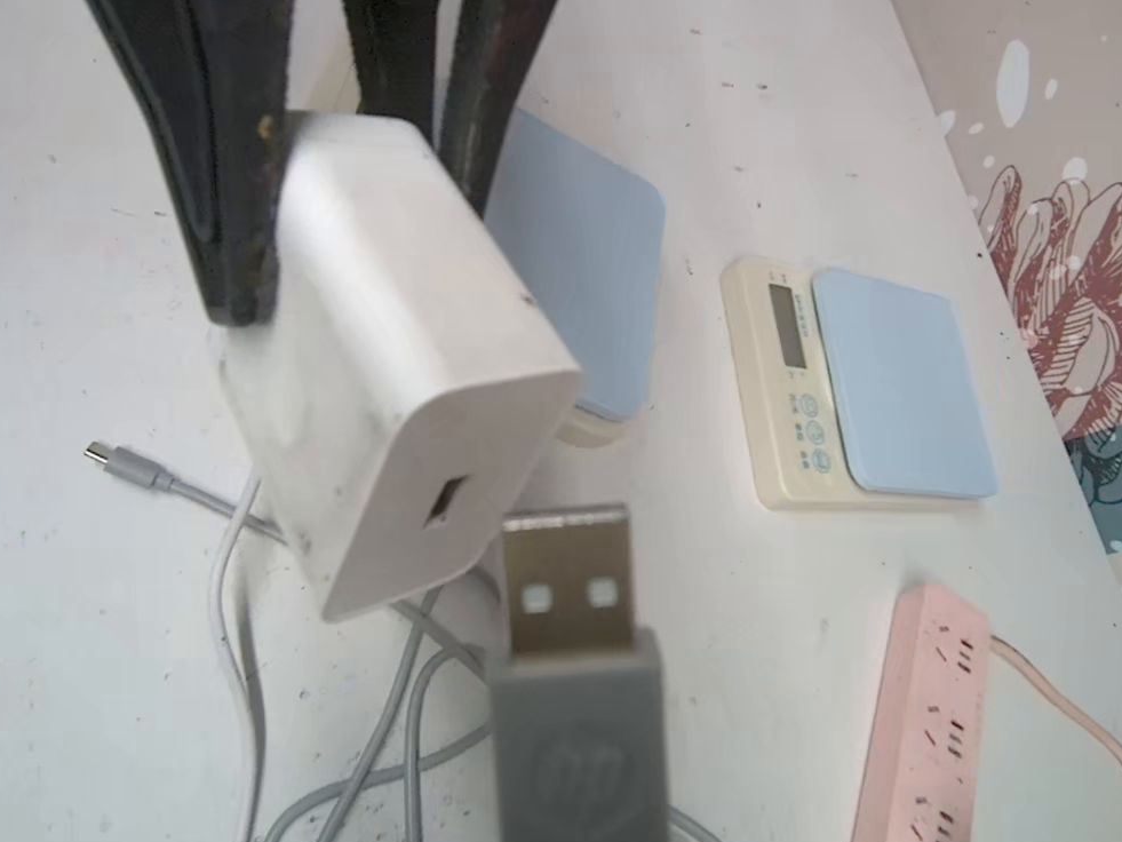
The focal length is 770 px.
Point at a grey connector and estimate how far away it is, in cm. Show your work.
Position in the image: (579, 699)
Edge pixels: (491, 711), (662, 697)
Span in the image = sqrt((662 - 491)^2 + (711 - 697)^2) = 172 px
True span: about 1.5 cm
Depth = focal length * true span / span in the image = 770 * 1.5 / 172 = 6.7 cm
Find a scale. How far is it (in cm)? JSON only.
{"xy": [853, 366], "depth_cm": 43.6}
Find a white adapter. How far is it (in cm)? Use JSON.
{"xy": [404, 384], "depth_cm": 9.7}
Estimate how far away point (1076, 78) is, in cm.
61.8
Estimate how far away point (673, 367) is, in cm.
40.6
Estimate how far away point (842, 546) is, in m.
0.43
